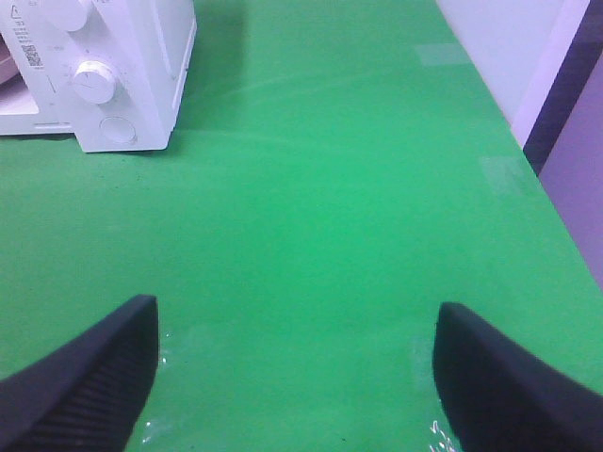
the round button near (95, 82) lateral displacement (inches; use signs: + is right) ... -7.1
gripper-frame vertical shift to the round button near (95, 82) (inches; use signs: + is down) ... -1.0
